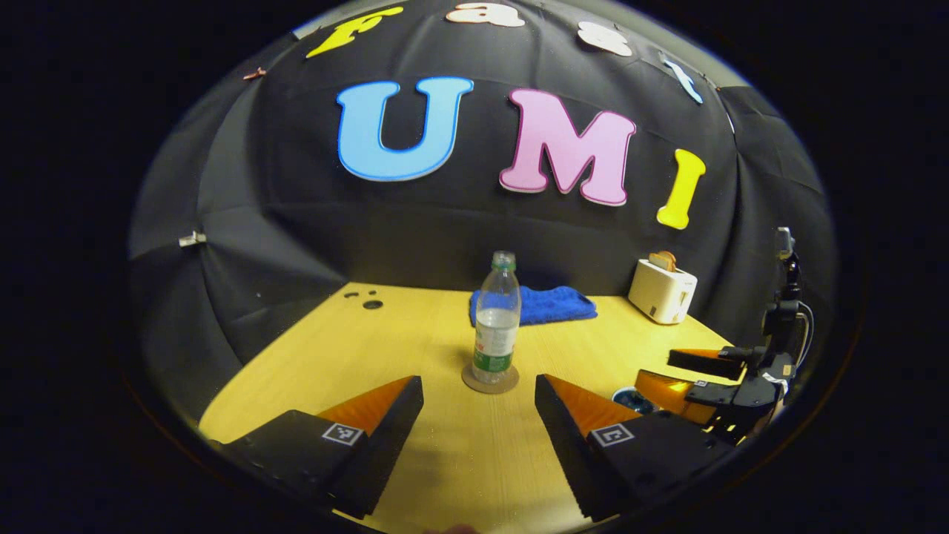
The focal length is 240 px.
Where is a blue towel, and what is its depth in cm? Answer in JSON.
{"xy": [558, 305], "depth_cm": 26.4}
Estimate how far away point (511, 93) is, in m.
0.179
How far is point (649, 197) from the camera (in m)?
0.237
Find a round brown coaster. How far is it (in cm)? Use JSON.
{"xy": [489, 388], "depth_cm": 15.6}
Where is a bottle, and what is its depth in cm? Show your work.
Position in the image: (499, 299)
Edge pixels: (475, 315), (519, 319)
Size in pixels = √((519 − 475)² + (319 − 315)²) = 44 px
True size ≈ 2.7 cm
Depth = focal length × true size ÷ size in pixels = 240 × 2.7 ÷ 44 = 14.7 cm
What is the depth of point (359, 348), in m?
0.186
